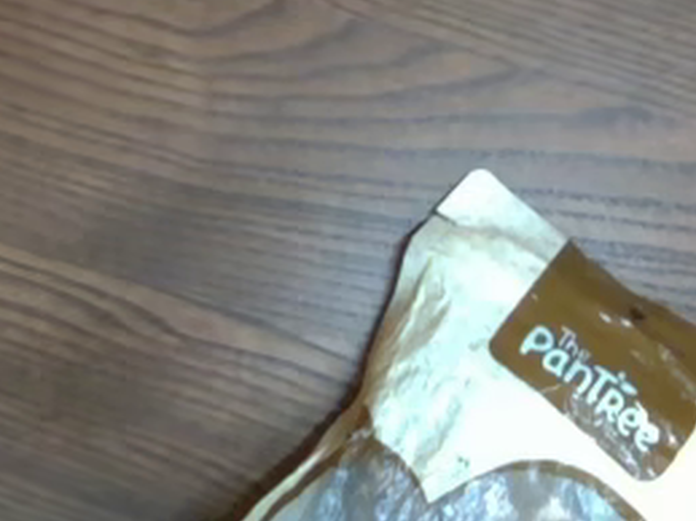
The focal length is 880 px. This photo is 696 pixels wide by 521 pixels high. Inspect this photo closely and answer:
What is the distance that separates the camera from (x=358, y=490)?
11.24 inches

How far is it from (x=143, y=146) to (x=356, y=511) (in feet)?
0.501

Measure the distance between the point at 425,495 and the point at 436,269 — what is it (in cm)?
7.6

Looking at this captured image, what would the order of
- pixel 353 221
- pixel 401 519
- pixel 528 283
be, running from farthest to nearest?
pixel 353 221 → pixel 528 283 → pixel 401 519

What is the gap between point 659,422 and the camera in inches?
11.65

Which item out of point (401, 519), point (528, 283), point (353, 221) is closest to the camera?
point (401, 519)

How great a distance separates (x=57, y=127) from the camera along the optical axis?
0.323 meters

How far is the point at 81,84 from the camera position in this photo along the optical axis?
1.066ft

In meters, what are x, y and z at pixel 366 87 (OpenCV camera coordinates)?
(0.007, -0.066, 0.334)

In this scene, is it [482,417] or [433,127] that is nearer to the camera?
[482,417]

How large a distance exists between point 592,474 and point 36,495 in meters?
0.194

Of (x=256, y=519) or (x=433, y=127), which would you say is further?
(x=433, y=127)

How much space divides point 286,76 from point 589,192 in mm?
124

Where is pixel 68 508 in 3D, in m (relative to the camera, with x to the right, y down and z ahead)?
(-0.101, 0.090, 0.311)

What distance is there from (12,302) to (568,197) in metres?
0.212

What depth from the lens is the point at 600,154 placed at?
13.36 inches

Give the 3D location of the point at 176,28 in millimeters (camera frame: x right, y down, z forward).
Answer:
(-66, -89, 330)

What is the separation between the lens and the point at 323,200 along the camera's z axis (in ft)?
1.078

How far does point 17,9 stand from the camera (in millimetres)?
326

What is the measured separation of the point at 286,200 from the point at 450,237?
0.205 feet

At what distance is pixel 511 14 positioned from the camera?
1.122 feet

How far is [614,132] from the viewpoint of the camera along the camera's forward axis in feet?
1.118
